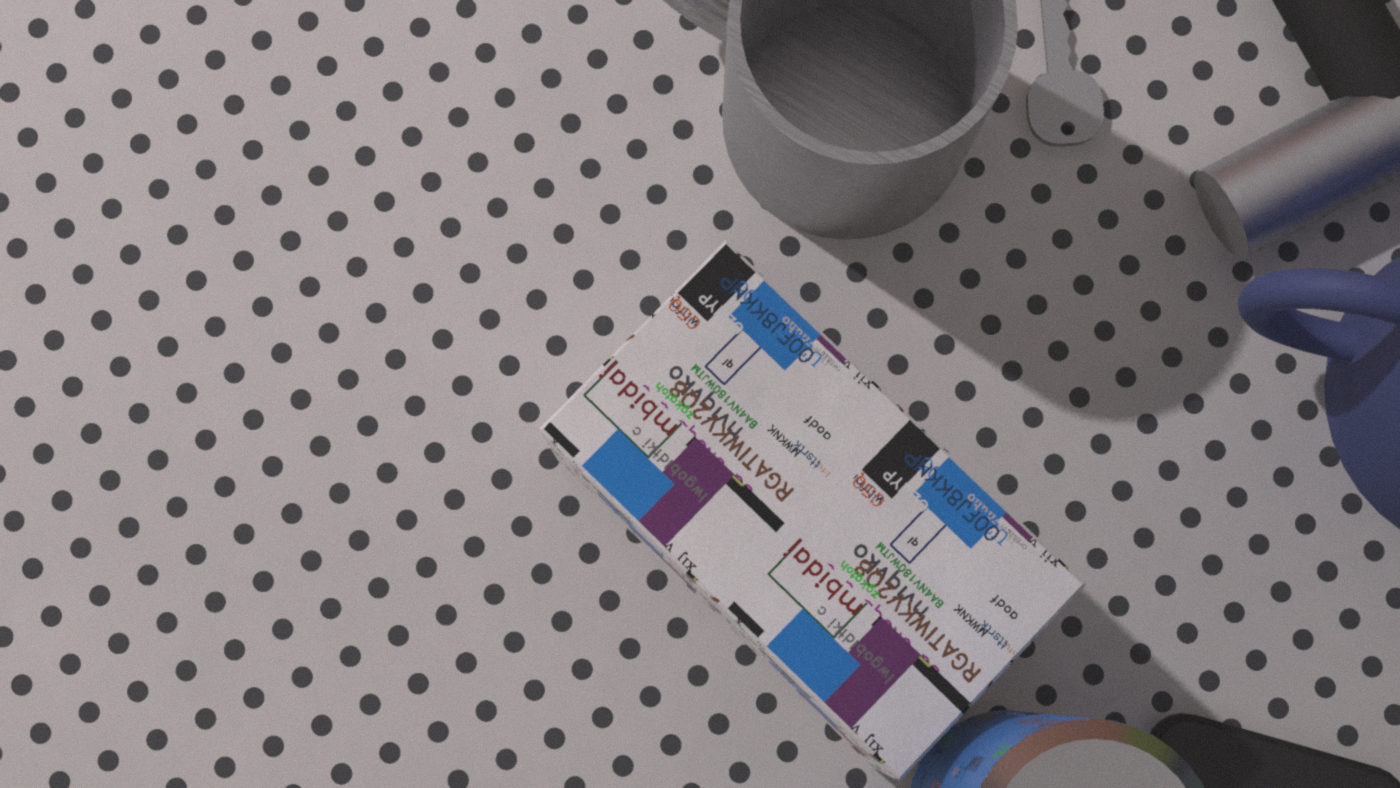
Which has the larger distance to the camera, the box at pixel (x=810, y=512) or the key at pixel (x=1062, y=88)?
the key
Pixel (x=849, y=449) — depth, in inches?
about 20.7 inches
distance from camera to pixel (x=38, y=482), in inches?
about 23.6 inches
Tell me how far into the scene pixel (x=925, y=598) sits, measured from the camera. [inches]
about 20.5 inches
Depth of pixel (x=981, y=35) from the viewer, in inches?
about 22.1 inches
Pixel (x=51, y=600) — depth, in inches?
about 23.5 inches
